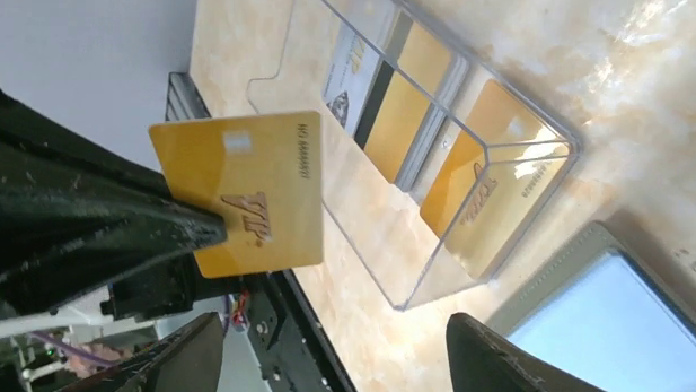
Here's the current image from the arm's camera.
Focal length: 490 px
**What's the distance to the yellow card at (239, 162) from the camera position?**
About 16cm from the camera.

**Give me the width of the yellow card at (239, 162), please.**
About 5cm, judging by the image.

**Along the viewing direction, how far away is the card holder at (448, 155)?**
Around 27cm.

